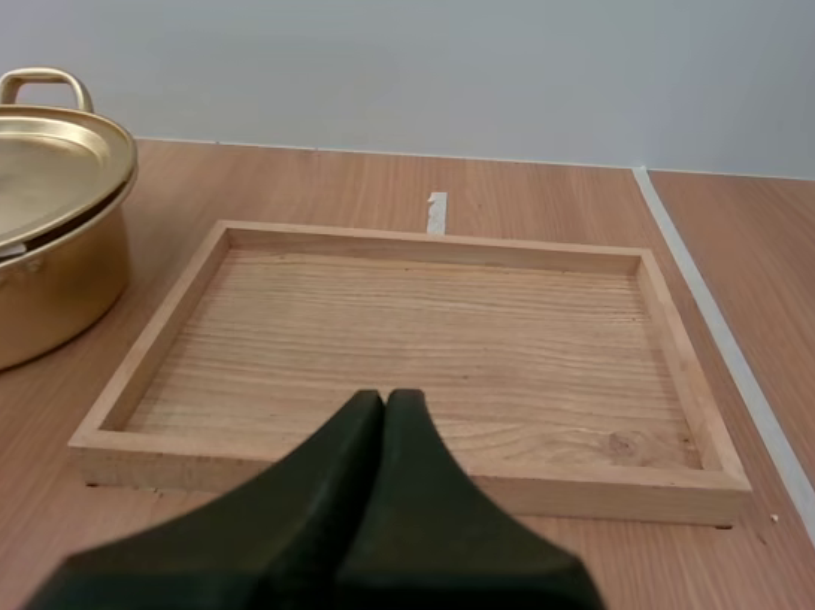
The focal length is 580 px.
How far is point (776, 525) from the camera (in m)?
0.232
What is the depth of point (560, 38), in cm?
41.7
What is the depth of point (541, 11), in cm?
40.5
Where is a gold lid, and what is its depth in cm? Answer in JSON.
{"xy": [47, 163], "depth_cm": 29.0}
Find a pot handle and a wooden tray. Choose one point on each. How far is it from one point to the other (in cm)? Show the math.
Pot handle: pixel (9, 84), depth ≈ 34.0 cm
Wooden tray: pixel (550, 357), depth ≈ 29.0 cm
Difference across the image ≈ 34.8 cm
Depth difference = 34.0 - 29.0 = 5.0 cm
Straight-line distance = √(difference across the image² + depth difference²) = √(34.8² + 5.0²) = 35.2 cm
